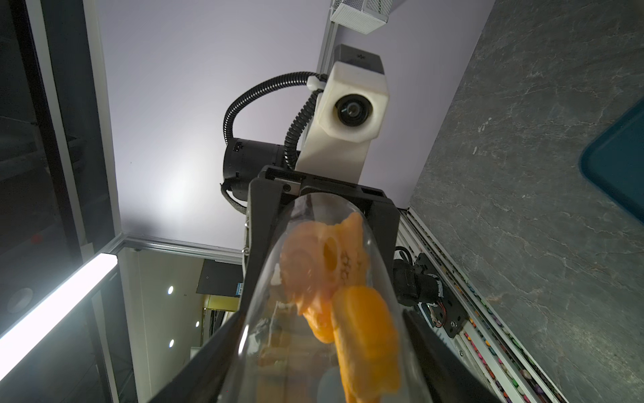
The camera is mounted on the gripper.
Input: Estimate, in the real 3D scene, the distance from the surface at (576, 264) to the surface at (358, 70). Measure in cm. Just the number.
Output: 42.5
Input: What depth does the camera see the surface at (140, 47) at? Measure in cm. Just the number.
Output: 55.1
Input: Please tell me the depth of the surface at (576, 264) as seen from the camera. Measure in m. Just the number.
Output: 0.319
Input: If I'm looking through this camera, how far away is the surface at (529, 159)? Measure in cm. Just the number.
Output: 40.5
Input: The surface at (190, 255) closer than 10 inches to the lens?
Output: Nope
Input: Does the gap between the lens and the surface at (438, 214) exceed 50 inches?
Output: Nope
